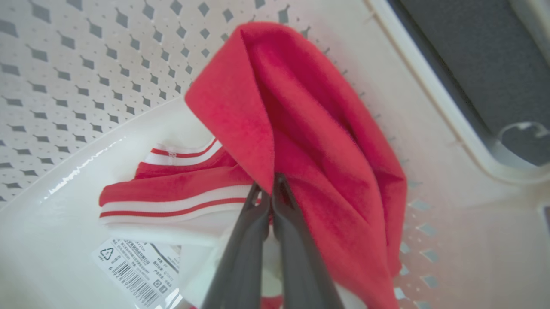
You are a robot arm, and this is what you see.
Estimate the camera's range to the surface at (90, 53). Report lengths in m.
Answer: 0.103 metres.
does the surface at (130, 12) sit further than 0.06 metres away from the lens
Answer: Yes.
dist the label at pixel (133, 271) to the surface at (480, 95)? Report lengths in m.
Answer: 0.343 metres.
Distance from camera: which is greater, the surface at (63, 111) or the label at pixel (133, 271)?
Answer: The label at pixel (133, 271).
Tell me which of the surface at (110, 194) and the surface at (480, 95) is more distant from the lens.
Answer: The surface at (480, 95).
I'd like to know the distance between the surface at (110, 194) and the surface at (130, 12). Report lengths in m.
Answer: 0.112 metres.
